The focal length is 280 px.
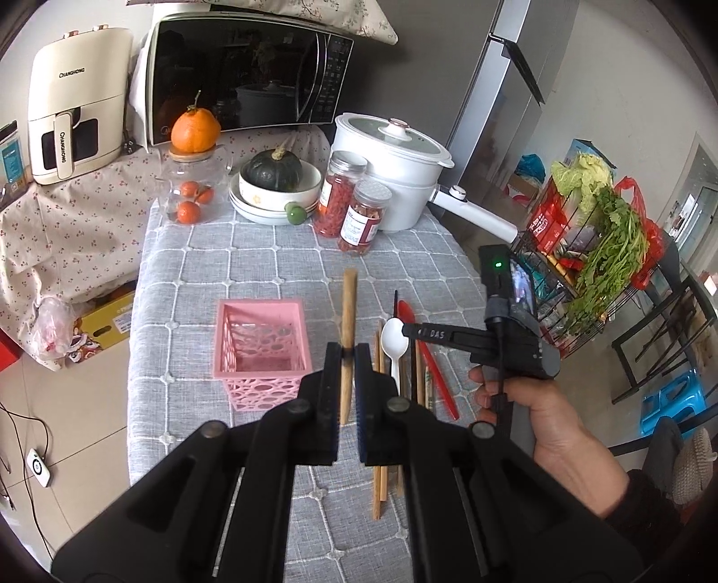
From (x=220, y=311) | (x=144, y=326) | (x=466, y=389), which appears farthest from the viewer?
(x=466, y=389)

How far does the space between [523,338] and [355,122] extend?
1.545ft

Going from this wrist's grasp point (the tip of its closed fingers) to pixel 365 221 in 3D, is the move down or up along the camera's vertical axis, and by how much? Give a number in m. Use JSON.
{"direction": "up", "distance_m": 0.128}

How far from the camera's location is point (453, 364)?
0.357 m

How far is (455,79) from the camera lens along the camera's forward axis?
0.510 m

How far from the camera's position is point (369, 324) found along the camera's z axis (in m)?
0.373

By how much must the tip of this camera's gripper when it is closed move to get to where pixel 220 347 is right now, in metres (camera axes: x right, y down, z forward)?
(-0.098, 0.015, 0.063)

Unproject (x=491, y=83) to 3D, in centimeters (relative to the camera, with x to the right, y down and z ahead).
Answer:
(34.1, -47.1, 45.6)

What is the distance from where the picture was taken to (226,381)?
7.56 inches

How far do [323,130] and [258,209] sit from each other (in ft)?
1.367

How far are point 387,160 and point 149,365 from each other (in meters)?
0.443

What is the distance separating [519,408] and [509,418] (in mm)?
12

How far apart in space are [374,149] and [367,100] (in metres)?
0.455

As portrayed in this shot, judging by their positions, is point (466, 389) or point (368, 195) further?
point (368, 195)

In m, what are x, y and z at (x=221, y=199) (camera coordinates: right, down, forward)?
(-0.239, -0.159, 0.471)

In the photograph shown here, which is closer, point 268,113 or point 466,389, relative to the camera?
point 466,389

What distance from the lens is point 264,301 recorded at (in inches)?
9.25

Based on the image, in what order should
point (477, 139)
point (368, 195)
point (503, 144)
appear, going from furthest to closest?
point (503, 144) → point (477, 139) → point (368, 195)

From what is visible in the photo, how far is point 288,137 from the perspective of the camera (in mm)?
611

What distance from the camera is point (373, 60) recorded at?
0.621 meters

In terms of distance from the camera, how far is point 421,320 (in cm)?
40.1

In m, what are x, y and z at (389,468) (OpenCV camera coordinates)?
(0.044, 0.194, 0.238)

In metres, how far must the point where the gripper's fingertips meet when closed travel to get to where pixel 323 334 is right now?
0.215

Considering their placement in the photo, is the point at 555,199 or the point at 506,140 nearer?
the point at 555,199

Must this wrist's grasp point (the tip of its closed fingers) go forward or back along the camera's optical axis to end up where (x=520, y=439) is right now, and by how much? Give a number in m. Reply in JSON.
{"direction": "forward", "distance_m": 0.030}

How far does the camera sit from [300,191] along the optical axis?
42.0 centimetres

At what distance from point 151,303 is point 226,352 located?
0.572 ft
